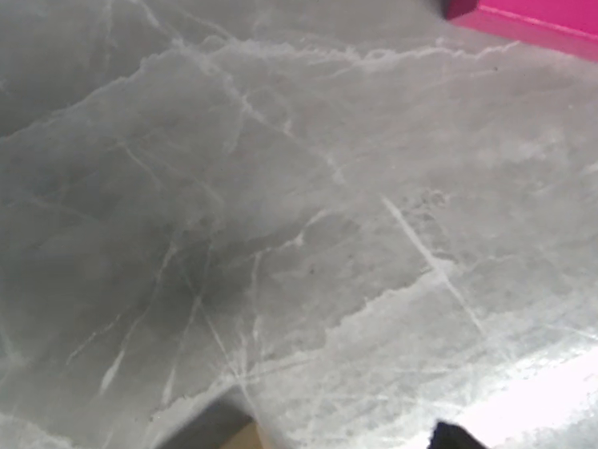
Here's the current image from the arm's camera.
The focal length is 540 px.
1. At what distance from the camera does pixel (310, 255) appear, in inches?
6 inches.
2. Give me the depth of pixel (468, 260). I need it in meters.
0.15 meters.
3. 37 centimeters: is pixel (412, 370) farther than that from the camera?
No.
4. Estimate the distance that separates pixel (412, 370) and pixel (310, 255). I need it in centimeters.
4 centimeters.
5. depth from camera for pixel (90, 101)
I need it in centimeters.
13 centimeters.
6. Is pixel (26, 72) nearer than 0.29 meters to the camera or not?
Yes.
